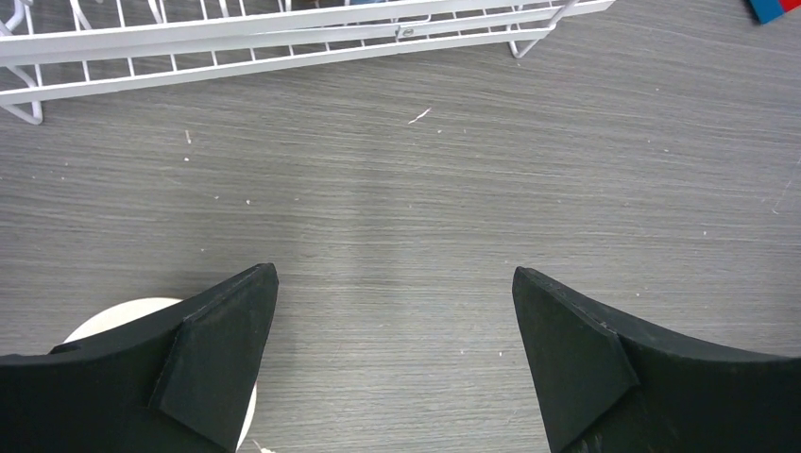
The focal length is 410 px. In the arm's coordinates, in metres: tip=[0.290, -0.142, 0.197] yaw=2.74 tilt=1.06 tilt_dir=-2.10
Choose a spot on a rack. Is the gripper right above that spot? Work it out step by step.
Rack: pixel (154, 42)
Where the gripper would land: (342, 288)
Offset right in the image ≈ -0.116 m
Offset up in the image ≈ 0.130 m
Image right, in the arm's axes = (cos(yaw), sin(yaw)) = (cos(2.74), sin(2.74)) = (-0.920, 0.391)
Image up, in the arm's axes = (-sin(yaw), cos(yaw)) = (-0.391, -0.920)
Move = offset right × image right + offset up × image up = -0.116 × (-0.920, 0.391) + 0.130 × (-0.391, -0.920) = (0.056, -0.165) m
Target = tip + move = (0.290, -0.142) + (0.056, -0.165) = (0.346, -0.307) m
Length of the move = √(0.056² + (-0.165)²) = 0.174 m
Lined up (within 0.02 m)? 0.174 ≥ 0.02, so no
